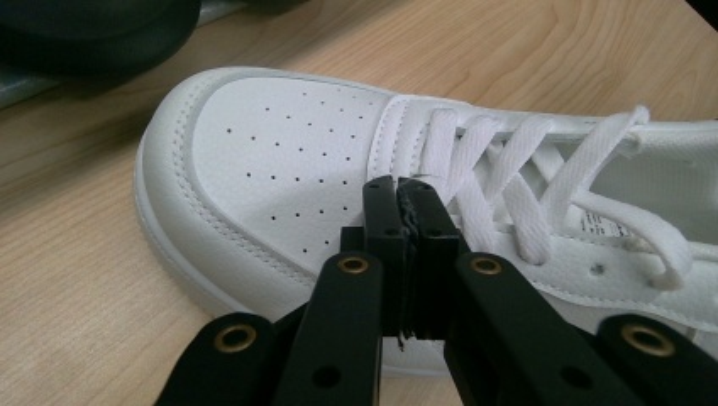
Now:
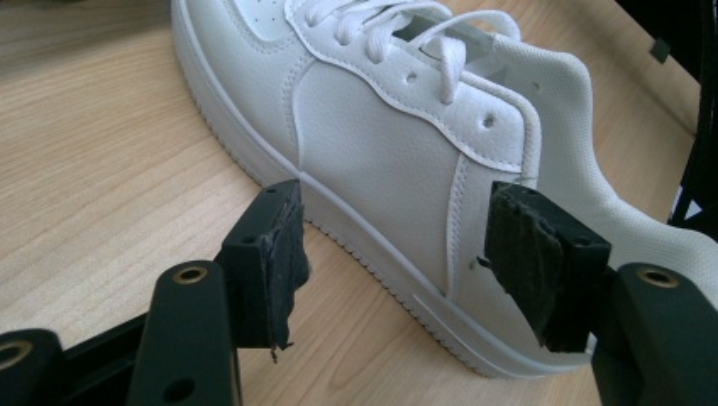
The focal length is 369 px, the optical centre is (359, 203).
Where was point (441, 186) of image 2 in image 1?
hidden
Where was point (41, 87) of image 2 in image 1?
[86, 201]
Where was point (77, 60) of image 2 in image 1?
[122, 160]
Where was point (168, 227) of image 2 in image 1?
hidden
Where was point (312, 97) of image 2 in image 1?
hidden
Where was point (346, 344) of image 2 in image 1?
out of view
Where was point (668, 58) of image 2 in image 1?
out of view
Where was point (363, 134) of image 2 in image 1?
hidden
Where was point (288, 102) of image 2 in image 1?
hidden
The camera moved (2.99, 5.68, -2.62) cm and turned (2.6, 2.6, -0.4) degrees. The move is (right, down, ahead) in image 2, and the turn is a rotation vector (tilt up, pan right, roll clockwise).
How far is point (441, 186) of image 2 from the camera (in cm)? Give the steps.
In image 1: hidden, so can't triangulate
Estimated depth ~ 12.9 cm
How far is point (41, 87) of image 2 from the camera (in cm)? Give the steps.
In image 1: (86, 201)
Lens distortion: small
Corrected for the turn = (86, 201) rotated by (-2.6, -2.6, 0.4) degrees = (59, 216)
Disparity in y = 216 - 87 = 129 px
Pixels from centre = 216 - 203 = 13 px
Depth = (focal length * move down - pixels from centre * move ahead) / disparity = (369 * 5.68 - 13 * (-2.62)) / 129 = (2095.92 - (-34.06)) / 129 = 2129.98 / 129 = 16.5 cm
